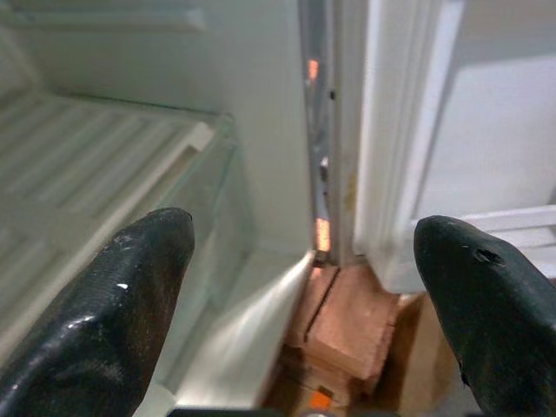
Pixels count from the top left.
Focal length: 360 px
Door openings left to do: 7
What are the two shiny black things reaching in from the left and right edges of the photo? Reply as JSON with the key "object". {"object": "gripper fingers"}
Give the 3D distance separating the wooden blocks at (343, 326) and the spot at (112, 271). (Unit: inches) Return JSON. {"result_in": 18.6}
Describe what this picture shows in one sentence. A gripper's two black fingers are in front of a pale, fridge-like interior with a clear-edged shelf, an open white door on the right, and brown block-like shapes below the gap.
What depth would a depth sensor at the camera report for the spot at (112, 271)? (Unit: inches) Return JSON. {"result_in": 2.5}
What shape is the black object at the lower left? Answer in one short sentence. It is long and tapers to a rounded tip.
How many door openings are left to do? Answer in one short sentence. There are 7 door openings left to do.
